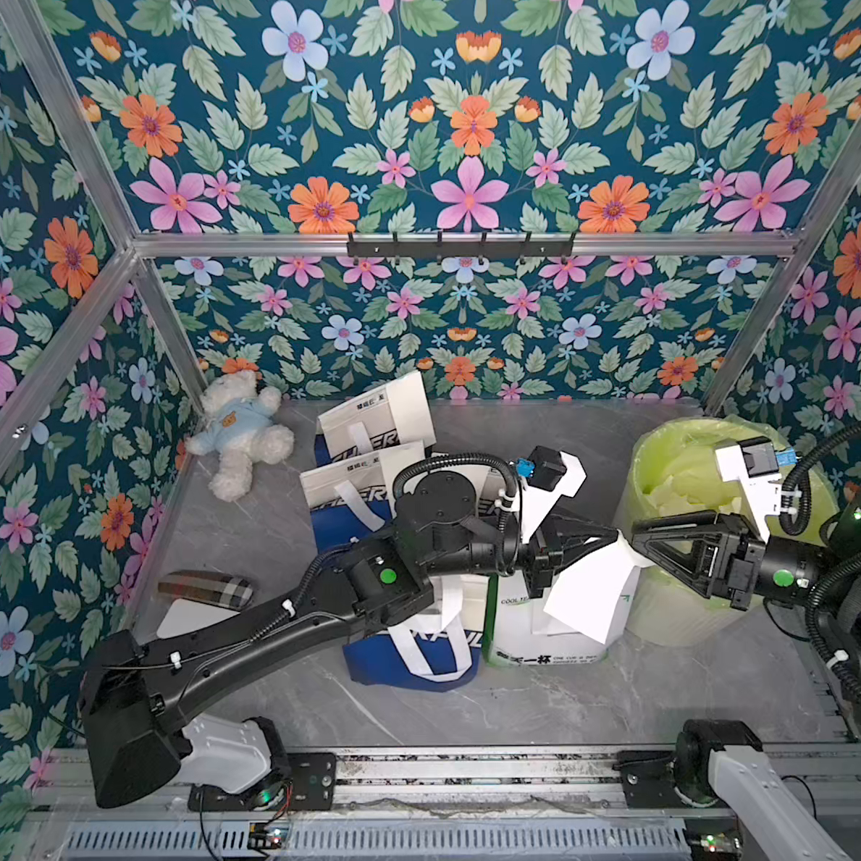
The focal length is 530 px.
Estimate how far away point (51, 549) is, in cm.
79.5
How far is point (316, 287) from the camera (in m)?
1.038
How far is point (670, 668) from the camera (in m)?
0.858
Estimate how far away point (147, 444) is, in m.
1.050
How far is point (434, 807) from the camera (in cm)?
73.9
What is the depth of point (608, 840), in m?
0.712
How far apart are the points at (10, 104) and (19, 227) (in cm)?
15.6
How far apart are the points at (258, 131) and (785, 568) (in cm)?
90.1
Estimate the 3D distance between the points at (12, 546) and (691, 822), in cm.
100.0
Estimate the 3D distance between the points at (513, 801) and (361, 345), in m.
0.870
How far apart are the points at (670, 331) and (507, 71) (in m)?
0.610
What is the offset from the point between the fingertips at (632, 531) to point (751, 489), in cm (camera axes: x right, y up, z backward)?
8.7, 4.5, 5.0
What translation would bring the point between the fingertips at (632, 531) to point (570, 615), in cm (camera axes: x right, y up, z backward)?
-5.1, -9.4, -3.6
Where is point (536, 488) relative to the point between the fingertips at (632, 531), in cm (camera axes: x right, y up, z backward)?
-10.1, 4.4, 3.1
